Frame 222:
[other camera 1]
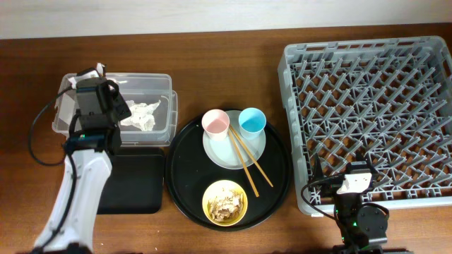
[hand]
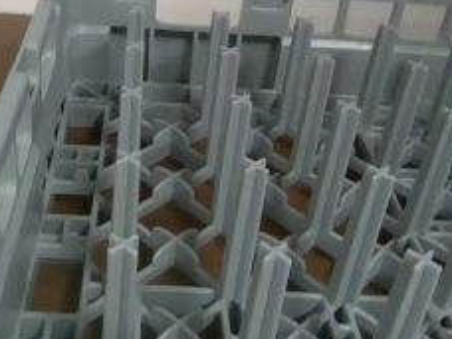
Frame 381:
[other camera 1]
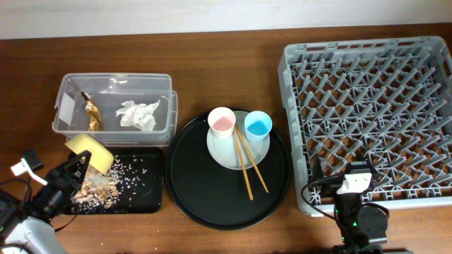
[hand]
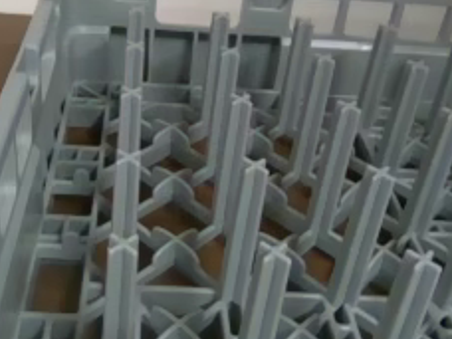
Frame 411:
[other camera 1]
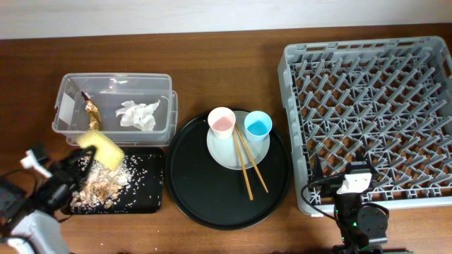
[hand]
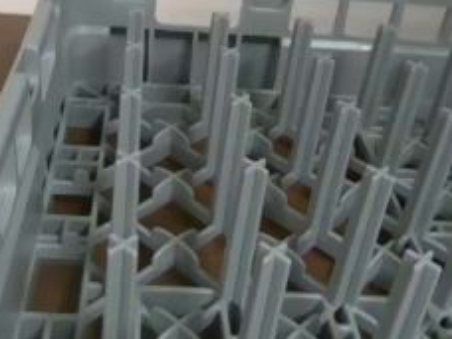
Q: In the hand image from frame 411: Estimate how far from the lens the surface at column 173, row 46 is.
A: about 46.7 cm
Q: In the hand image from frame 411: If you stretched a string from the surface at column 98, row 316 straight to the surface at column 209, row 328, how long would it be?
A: about 5.2 cm
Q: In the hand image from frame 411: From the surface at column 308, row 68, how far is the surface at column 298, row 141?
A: about 7.9 cm
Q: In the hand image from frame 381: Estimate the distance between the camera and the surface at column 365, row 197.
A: about 31.6 cm
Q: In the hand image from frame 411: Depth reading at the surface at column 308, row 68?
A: about 46.9 cm
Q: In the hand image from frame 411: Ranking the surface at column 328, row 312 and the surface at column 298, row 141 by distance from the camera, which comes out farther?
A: the surface at column 298, row 141
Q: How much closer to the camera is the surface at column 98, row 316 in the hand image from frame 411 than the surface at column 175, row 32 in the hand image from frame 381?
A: 16.8 cm
